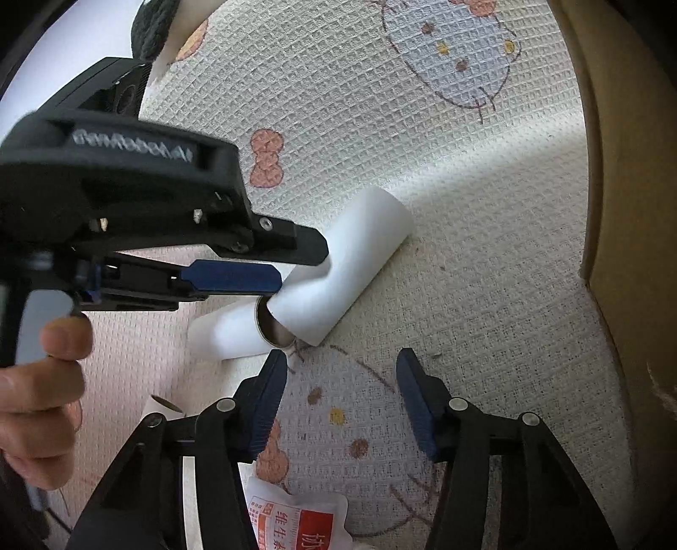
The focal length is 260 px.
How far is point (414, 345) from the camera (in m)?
0.131
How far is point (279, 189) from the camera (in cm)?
21.1
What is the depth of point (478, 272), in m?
0.131
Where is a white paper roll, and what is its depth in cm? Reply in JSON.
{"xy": [311, 300], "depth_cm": 14.8}
